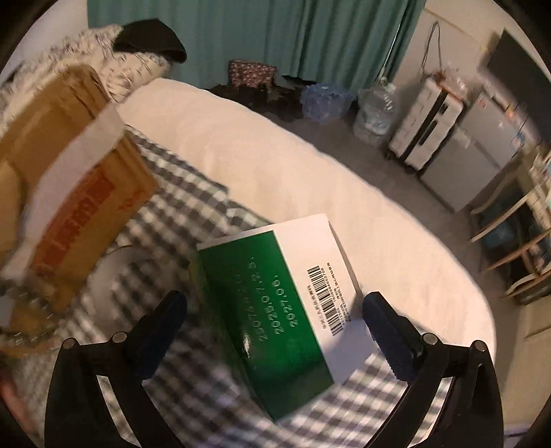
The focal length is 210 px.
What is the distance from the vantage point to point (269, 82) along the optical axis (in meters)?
1.314

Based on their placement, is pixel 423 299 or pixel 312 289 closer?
pixel 312 289

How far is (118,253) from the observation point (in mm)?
144

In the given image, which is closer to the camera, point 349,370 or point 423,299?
point 349,370

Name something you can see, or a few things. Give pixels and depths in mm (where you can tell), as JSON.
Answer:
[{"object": "bead bracelet", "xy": [27, 331]}, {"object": "white bed", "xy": [275, 155], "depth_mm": 238}, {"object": "cardboard box", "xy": [69, 179]}]

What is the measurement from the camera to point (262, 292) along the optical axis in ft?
0.315

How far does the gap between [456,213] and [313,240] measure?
1.604 metres

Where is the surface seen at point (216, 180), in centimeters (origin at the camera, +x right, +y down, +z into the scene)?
(-6.1, -5.3, 21.1)

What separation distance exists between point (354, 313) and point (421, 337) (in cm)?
4.8

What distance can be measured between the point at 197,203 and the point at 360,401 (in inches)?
8.96

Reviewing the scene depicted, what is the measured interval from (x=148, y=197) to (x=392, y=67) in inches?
68.11

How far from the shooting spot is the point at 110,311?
5.73 inches

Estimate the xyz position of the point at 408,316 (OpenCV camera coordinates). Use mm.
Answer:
(127, 81, 162)

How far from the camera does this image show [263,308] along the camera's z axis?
3.69 inches

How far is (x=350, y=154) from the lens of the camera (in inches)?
46.55

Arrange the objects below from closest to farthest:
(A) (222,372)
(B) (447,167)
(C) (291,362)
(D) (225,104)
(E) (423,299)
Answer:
(C) (291,362) < (A) (222,372) < (E) (423,299) < (D) (225,104) < (B) (447,167)

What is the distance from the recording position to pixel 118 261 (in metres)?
0.151

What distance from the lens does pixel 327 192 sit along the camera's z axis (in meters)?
0.222
